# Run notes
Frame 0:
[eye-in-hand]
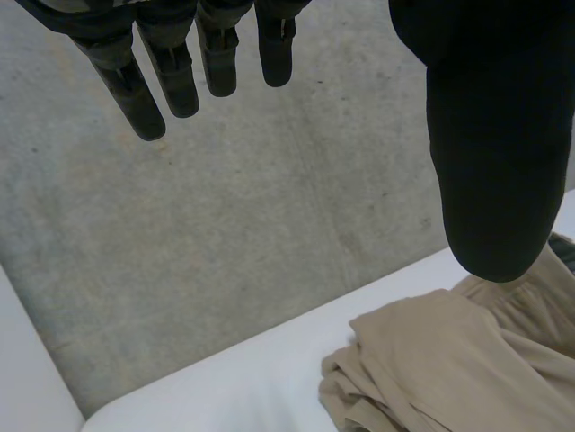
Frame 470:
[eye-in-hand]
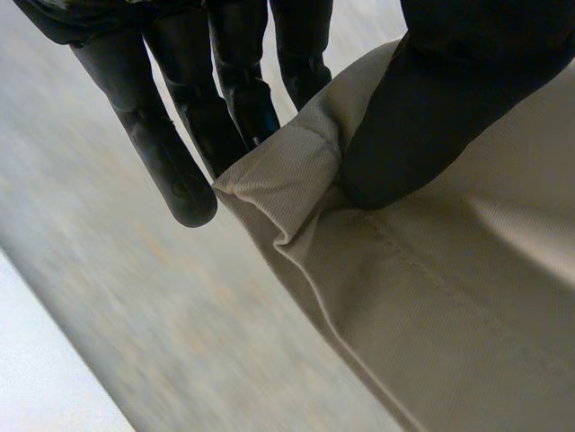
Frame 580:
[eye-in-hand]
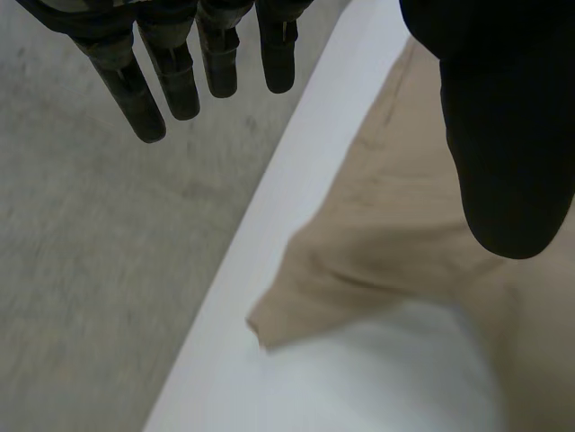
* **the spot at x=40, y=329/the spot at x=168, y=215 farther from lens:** spot at x=168, y=215
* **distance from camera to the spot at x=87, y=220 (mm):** 546
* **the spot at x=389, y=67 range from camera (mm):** 508
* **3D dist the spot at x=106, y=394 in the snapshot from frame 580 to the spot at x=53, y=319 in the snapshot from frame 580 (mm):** 141
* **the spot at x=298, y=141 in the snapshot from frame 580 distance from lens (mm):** 664
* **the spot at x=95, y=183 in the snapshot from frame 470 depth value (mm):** 710
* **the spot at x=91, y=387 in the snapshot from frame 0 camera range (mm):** 657
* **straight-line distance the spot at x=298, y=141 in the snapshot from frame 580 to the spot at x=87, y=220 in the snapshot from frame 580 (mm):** 382
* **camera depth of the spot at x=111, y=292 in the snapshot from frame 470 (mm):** 669
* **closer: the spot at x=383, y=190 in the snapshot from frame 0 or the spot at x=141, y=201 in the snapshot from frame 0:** spot at x=141, y=201 in the snapshot from frame 0
